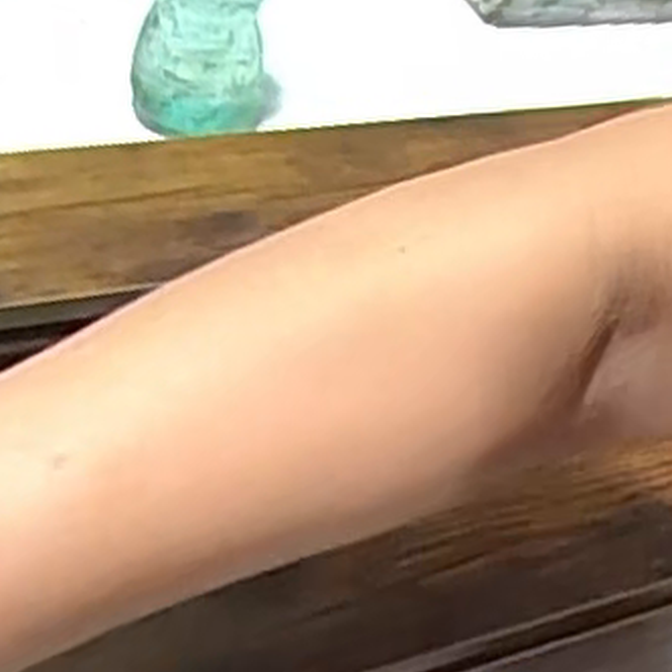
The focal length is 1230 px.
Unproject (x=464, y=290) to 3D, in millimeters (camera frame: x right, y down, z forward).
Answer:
(27, -10, 258)

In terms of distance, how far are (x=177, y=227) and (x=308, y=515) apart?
298mm

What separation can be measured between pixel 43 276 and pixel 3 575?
0.282 meters

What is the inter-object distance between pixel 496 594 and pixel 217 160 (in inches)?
10.77

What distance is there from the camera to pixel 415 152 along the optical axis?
607mm

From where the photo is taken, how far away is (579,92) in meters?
1.743

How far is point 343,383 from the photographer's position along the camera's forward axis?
0.245 m

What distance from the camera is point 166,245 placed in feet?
1.697

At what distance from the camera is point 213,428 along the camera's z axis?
0.237 m

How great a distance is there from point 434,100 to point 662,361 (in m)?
1.445

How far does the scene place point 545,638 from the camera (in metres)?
0.365

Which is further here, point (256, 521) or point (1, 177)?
point (1, 177)

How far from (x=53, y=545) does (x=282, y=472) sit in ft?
0.150

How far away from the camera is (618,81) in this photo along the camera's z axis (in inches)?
68.32

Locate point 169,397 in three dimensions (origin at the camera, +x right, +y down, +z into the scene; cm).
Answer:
(-3.2, 1.2, 24.0)

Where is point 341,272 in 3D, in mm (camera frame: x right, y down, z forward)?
(1, -13, 255)

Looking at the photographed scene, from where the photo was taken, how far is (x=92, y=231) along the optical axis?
1.690ft

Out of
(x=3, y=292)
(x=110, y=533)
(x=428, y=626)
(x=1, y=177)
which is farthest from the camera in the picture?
(x=1, y=177)

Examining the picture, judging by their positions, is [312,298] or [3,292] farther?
[3,292]

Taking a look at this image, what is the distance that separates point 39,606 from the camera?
8.76 inches

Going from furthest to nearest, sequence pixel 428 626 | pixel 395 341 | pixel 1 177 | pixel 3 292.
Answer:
pixel 1 177 > pixel 3 292 > pixel 428 626 > pixel 395 341

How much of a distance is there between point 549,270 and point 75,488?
4.31 inches

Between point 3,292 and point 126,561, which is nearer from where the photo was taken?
point 126,561
